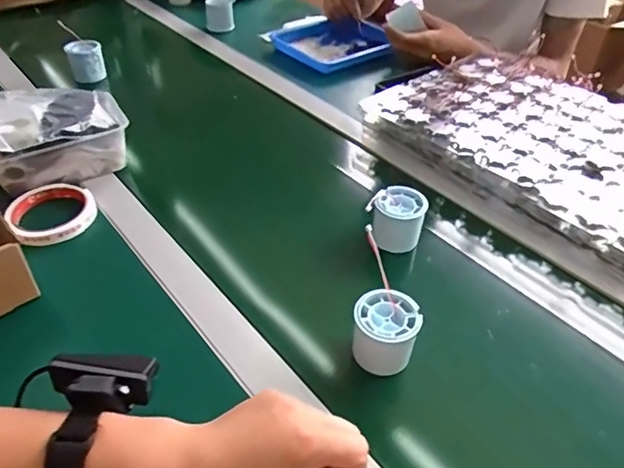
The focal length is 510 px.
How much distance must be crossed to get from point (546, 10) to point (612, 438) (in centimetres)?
77.0

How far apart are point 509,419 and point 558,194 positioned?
296 millimetres

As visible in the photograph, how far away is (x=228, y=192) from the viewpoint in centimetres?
151.0

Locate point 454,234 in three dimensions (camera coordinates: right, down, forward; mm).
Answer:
(181, 0, 647)

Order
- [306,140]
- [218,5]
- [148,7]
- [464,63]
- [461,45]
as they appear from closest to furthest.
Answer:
[464,63] → [461,45] → [218,5] → [148,7] → [306,140]

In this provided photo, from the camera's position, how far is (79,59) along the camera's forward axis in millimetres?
813

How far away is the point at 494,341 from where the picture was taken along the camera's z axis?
641 millimetres

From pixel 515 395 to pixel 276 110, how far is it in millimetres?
969

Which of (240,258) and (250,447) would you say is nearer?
(250,447)

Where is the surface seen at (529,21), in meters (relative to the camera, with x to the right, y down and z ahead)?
(0.426, -0.416, 0.991)

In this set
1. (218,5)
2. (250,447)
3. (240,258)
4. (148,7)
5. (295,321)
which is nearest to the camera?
(250,447)

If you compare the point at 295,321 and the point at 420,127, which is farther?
the point at 295,321

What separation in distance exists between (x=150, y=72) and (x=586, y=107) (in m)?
1.41

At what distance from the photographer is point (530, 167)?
0.58 metres

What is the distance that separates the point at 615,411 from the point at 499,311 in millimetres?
181

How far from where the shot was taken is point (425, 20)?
34.11 inches

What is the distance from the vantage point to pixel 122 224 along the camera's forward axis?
0.67 meters

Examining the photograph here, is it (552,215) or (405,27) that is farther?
(405,27)

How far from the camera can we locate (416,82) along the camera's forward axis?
2.451ft

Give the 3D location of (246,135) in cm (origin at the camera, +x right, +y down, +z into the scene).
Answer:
(-18.2, -27.5, 141.8)

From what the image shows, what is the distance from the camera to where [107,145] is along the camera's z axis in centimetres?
61.2

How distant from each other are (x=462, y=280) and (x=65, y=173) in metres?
0.50

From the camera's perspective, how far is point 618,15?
7.571 ft
